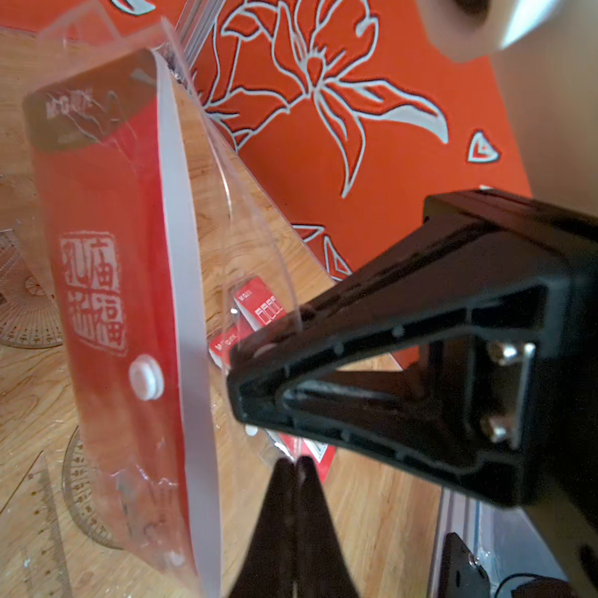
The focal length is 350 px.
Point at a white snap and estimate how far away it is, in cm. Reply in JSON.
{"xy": [143, 371], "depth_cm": 10.2}
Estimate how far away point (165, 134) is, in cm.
8.9
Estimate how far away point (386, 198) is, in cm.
53.8
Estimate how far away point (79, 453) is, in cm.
23.3
